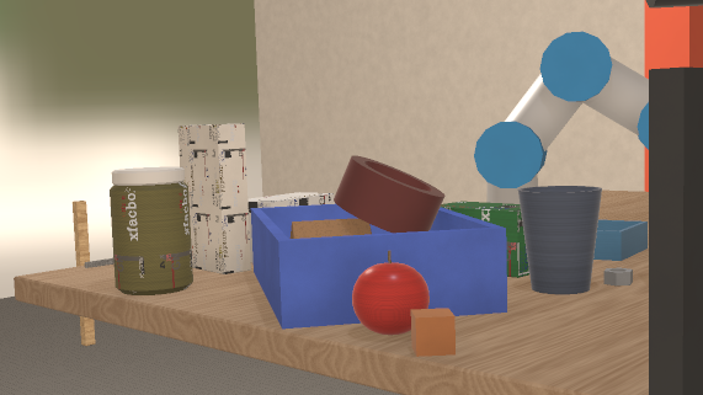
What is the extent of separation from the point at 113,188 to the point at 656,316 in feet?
1.96

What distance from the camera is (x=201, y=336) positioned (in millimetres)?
832

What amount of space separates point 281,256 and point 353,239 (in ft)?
0.21

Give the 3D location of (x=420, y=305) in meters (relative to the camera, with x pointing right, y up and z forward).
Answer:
(0.054, -0.085, 0.711)

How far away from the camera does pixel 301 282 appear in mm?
763

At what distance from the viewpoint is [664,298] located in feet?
1.68

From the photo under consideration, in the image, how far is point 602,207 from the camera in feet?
5.34

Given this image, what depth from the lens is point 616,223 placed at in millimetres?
1149

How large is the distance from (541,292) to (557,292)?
0.055 feet

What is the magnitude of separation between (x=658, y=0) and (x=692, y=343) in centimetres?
39.1

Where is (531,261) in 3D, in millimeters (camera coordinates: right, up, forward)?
(175, -63, 885)

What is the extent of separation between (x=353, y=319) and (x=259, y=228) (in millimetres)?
211

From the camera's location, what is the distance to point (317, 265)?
2.506 ft

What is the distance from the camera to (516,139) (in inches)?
51.97

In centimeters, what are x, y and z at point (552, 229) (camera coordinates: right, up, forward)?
(19.0, -3.0, 85.8)

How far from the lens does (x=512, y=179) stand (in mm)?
1327

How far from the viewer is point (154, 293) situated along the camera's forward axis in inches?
36.64

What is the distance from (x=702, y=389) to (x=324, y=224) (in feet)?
1.47
